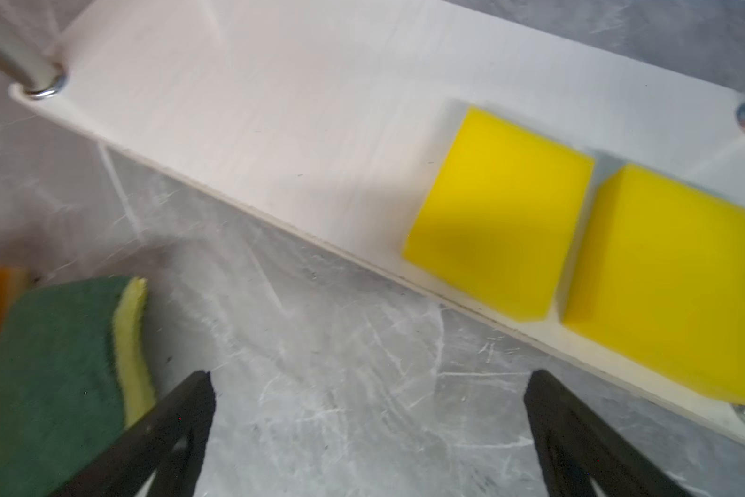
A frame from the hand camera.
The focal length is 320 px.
Q1. Panning a tight window horizontally from the green-topped sponge near (70, 382) toward the yellow sponge near (489, 237): is that a pan to the left or right?
A1. Right.

Q2. Coming at the yellow sponge near (489, 237) from the same side as the green-topped sponge near (70, 382): is that the left or right in the camera image?
A2. Left.

